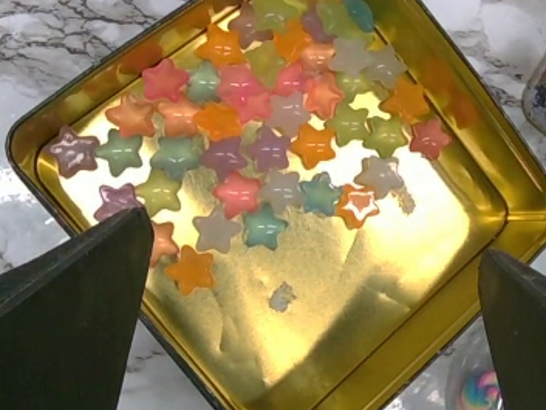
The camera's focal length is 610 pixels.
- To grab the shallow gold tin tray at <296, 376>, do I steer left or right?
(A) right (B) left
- B
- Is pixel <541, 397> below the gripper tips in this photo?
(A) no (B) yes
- B
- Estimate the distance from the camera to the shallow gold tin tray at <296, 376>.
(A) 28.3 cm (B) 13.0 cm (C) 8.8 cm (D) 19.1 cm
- A
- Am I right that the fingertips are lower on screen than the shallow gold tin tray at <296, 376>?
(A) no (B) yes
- A
